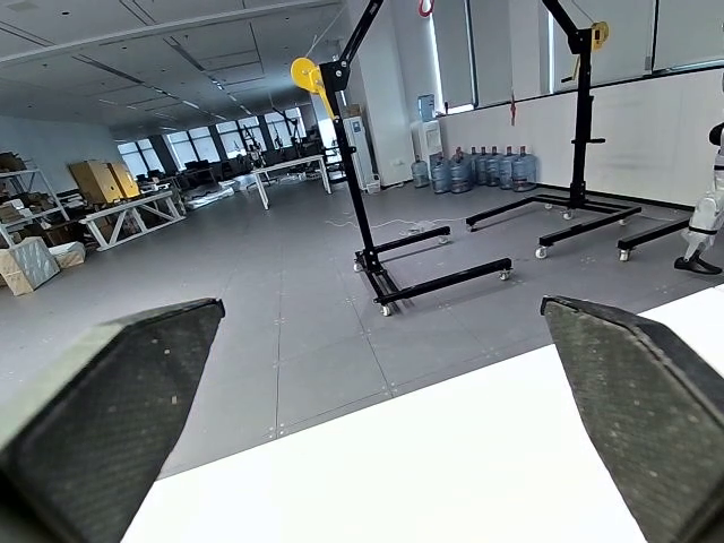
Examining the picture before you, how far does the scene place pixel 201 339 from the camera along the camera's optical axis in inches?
3.35

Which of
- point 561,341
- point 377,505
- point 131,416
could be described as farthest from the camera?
point 377,505

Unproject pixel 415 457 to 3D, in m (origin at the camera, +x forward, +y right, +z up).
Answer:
(0.339, 0.042, -0.167)

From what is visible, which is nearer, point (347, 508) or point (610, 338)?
point (610, 338)

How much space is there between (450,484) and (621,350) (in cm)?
29.4

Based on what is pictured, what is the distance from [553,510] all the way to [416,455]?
0.122m

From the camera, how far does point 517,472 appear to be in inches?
12.08

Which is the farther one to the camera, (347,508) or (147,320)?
(347,508)

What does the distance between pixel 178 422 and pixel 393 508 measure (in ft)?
0.934

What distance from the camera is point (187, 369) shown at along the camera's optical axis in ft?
0.260

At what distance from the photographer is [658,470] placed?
0.058 metres

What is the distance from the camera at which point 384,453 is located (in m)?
0.352

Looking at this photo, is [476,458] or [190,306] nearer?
[190,306]

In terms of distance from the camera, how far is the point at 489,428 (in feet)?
1.160

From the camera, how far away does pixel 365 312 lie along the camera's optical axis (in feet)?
7.050

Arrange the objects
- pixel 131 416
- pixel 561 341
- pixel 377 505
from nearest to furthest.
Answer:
pixel 131 416, pixel 561 341, pixel 377 505

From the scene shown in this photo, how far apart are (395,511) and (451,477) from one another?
5.9cm

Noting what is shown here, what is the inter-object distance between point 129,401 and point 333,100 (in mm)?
2112

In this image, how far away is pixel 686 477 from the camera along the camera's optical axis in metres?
0.053

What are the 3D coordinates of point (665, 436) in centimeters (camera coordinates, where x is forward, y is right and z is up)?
(5.7, 4.9, -2.5)

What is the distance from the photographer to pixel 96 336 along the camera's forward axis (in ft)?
0.208

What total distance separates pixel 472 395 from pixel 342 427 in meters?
0.154

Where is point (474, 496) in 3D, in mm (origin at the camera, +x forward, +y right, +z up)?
(296, 87, -178)
